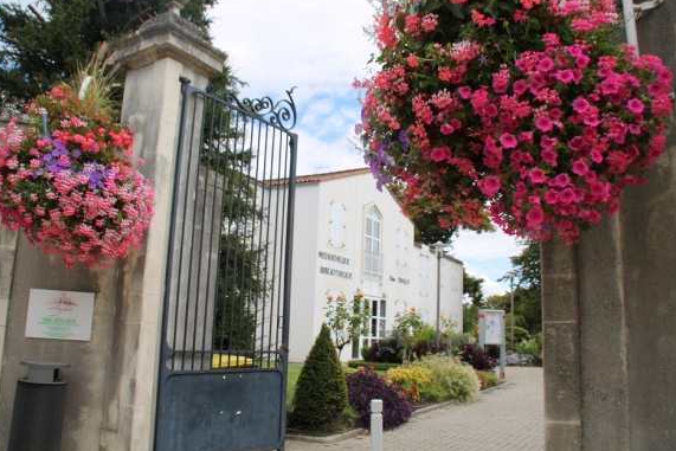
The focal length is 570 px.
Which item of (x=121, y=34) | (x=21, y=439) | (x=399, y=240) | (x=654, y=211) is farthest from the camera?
(x=399, y=240)

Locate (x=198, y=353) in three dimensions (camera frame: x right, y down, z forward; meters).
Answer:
(-1.49, 1.36, 6.09)

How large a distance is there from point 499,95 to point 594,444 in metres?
1.84

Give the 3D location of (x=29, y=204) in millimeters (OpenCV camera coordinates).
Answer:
(-2424, -168, 4473)

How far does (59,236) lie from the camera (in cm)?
456

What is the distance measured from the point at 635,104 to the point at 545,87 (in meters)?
0.35

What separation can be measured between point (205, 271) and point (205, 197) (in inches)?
32.5

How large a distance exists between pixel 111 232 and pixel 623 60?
387 centimetres

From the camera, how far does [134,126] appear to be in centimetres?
577

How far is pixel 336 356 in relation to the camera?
833 cm

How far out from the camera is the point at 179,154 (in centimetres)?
569

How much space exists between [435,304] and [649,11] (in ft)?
96.6

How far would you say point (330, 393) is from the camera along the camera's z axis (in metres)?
8.12

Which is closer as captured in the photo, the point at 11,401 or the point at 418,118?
the point at 418,118

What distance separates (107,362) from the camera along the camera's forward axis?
5334 millimetres

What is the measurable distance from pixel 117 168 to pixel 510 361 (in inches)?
997

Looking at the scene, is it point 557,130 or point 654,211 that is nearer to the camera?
point 557,130

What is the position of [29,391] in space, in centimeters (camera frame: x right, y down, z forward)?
(-261, 140, 483)

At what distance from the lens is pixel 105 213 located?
4603mm

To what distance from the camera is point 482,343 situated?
19411 millimetres

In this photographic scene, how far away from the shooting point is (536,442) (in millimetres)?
8540

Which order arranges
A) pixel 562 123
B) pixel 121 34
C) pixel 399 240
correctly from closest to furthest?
pixel 562 123
pixel 121 34
pixel 399 240
